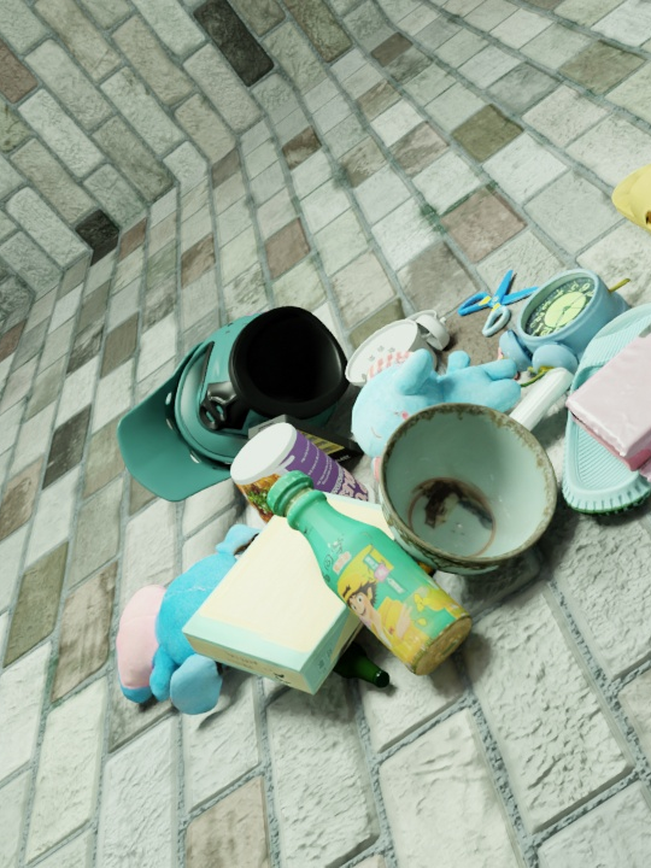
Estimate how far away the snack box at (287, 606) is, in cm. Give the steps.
Edge pixels: (365, 501), (247, 672)
Real size ≈ 19.3 cm
Apparent size = √((365 − 247)² + (672 − 501)²) = 208 px
Focal length ≈ 1110 px
Distance from the camera = focal length × real size / apparent size = 1110 × 19.3 / 208 = 103.0 cm
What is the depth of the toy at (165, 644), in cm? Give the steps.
Edge pixels: (237, 524), (192, 714)
Real size ≈ 20.3 cm
Apparent size = √((237 − 192)² + (714 − 524)²) = 195 px
Distance from the camera = focal length × real size / apparent size = 1110 × 20.3 / 195 = 115.6 cm
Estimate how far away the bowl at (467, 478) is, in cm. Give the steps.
Edge pixels: (377, 485), (559, 487)
Real size ≈ 16.3 cm
Apparent size = √((559 − 377)² + (487 − 485)²) = 182 px
Distance from the camera = focal length × real size / apparent size = 1110 × 16.3 / 182 = 99.4 cm
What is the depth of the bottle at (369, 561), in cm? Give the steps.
Edge pixels: (277, 480), (451, 654)
Real size ≈ 21.1 cm
Apparent size = √((451 − 277)² + (654 − 480)²) = 246 px
Distance from the camera = focal length × real size / apparent size = 1110 × 21.1 / 246 = 95.2 cm
